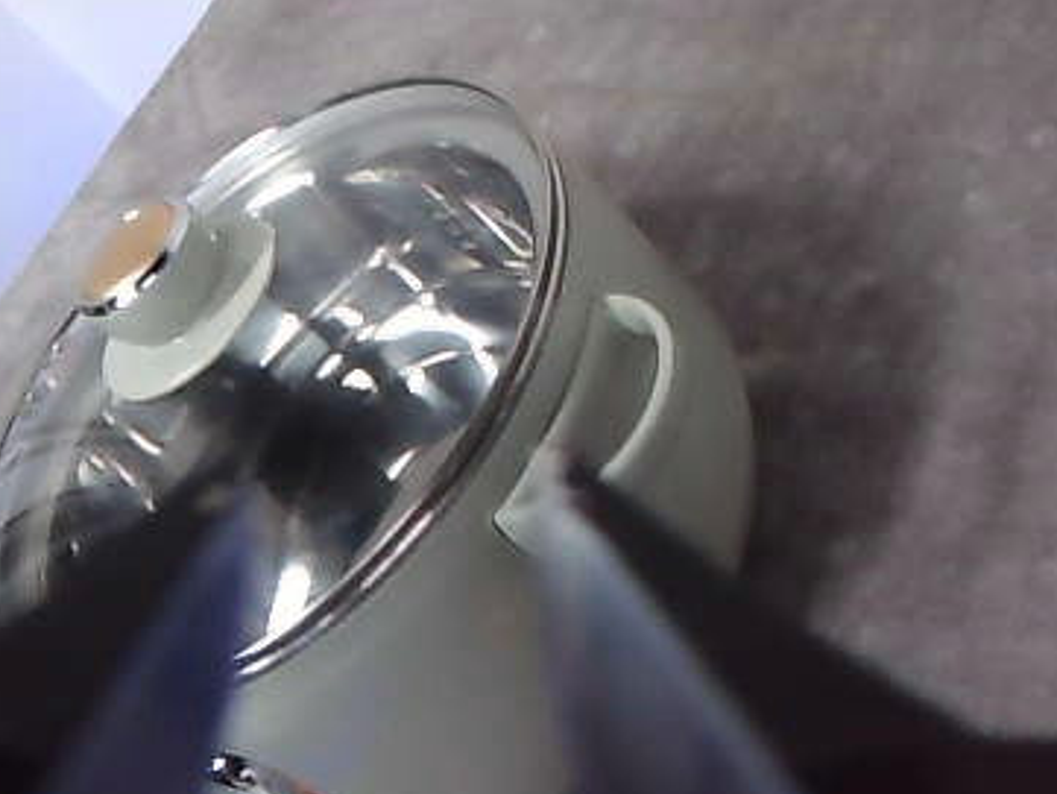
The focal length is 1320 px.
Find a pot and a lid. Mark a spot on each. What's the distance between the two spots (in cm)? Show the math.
Pot: pixel (396, 314), depth ≈ 51.0 cm
Lid: pixel (311, 323), depth ≈ 51.1 cm
Gap in the image plane ≈ 3.3 cm
Depth gap = 51.1 - 51.0 = 0.1 cm
Straight-line distance = sqrt(gap in the image plane^2 + depth gap^2) = sqrt(3.3^2 + 0.1^2) = 3.3 cm
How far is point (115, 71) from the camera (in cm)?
162.5
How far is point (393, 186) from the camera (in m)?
0.48
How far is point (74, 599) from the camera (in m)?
0.10
